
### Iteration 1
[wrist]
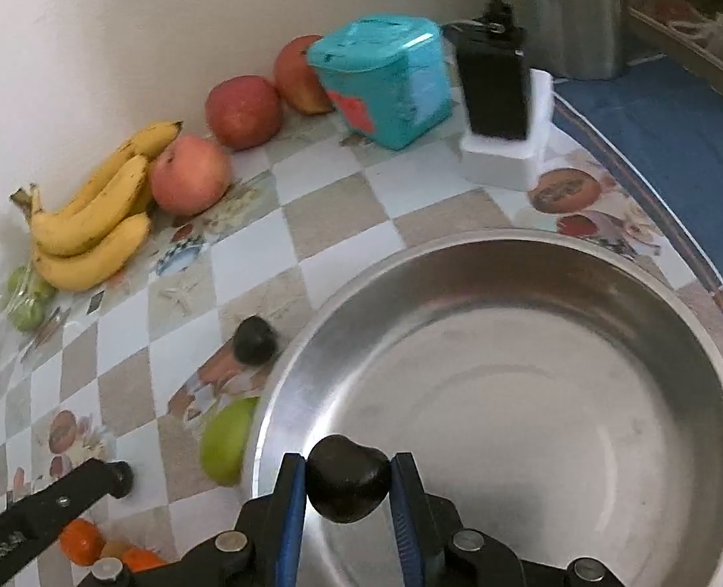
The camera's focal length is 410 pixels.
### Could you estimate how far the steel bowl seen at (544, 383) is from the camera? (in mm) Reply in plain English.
Depth: 182 mm.


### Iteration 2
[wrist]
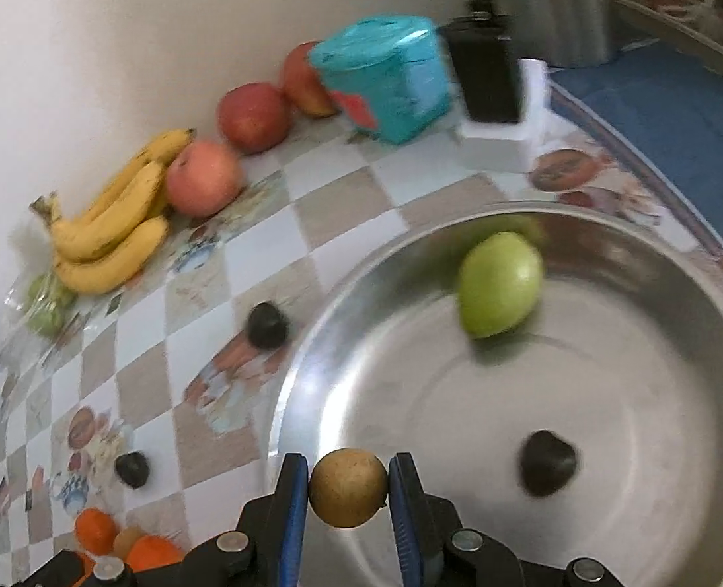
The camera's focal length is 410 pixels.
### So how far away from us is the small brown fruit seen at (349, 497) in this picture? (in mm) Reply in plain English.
The camera is 103 mm from the small brown fruit seen at (349, 497).


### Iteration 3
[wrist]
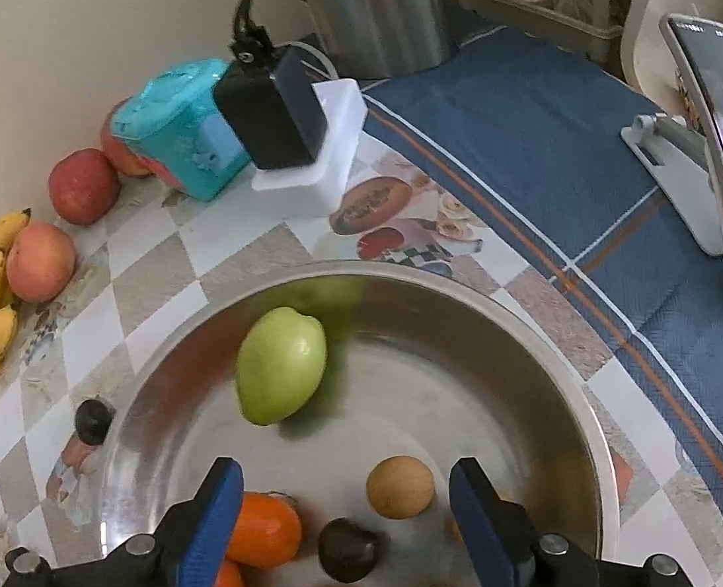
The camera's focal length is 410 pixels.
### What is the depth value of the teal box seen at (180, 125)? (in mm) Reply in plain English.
I'd estimate 230 mm.

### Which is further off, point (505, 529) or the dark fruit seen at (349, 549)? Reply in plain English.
I'd go with the dark fruit seen at (349, 549).

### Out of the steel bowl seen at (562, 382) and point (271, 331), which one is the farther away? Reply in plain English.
Point (271, 331), by depth.

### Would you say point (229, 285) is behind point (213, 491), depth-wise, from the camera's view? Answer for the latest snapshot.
Yes.

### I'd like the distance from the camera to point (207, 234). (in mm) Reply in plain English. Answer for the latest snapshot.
Looks like 268 mm.


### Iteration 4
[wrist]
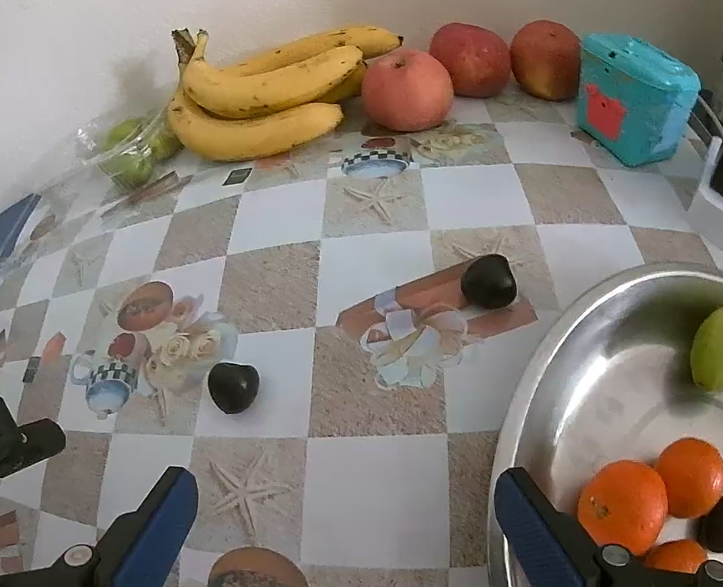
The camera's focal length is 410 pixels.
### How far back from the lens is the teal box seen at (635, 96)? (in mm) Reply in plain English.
About 209 mm from the camera.

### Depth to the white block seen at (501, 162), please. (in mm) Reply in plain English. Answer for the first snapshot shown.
Somewhere near 234 mm.

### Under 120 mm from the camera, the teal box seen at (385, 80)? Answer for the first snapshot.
No.

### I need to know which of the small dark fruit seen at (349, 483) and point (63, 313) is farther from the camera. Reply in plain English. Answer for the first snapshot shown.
It would be point (63, 313).

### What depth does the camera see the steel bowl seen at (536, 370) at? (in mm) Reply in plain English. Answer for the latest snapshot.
151 mm or so.

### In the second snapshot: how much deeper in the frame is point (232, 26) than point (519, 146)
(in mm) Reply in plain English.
120 mm farther.

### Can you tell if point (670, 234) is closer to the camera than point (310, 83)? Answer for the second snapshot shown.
Yes.

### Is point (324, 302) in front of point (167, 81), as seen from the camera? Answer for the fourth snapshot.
Yes.

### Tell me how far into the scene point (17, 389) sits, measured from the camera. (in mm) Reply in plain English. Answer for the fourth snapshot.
Approximately 250 mm.

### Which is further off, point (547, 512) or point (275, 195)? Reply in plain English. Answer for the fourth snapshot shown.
The more distant is point (275, 195).

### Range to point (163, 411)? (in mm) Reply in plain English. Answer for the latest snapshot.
It's about 209 mm away.

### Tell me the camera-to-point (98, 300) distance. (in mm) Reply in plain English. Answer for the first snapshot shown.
That's 340 mm.

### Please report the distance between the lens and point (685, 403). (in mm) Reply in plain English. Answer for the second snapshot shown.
That's 139 mm.

